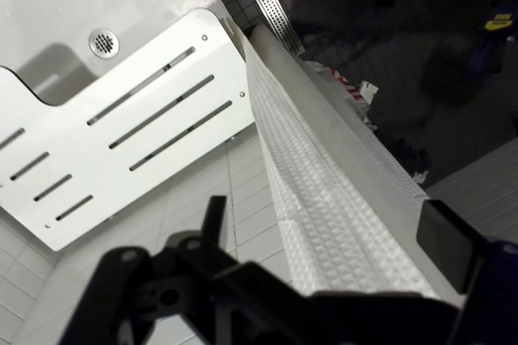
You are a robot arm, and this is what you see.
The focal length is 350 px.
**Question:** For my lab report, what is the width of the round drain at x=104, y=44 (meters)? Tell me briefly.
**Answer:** The round drain at x=104, y=44 measures 0.114 m across.

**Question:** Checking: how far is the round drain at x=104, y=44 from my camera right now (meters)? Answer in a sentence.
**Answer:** The estimated depth of the round drain at x=104, y=44 from the camera is 1.395 m.

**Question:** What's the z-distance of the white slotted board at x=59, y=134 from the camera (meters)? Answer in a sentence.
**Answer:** The camera sees the white slotted board at x=59, y=134 at a depth of 1.038 m.

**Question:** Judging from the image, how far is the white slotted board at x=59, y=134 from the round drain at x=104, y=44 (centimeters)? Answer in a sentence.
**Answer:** The round drain at x=104, y=44 lies at a distance from the white slotted board at x=59, y=134 of about 53.4 cm.

